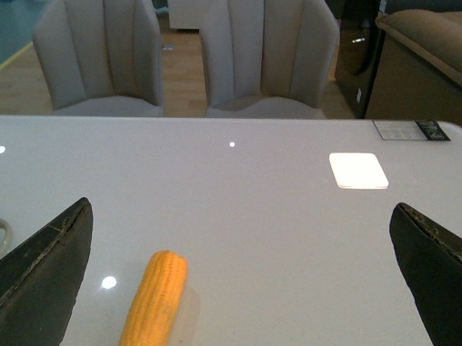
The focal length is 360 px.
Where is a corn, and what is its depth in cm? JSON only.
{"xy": [157, 300], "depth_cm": 38.4}
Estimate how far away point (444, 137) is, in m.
0.73
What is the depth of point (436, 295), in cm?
8.2
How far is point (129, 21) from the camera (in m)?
1.24
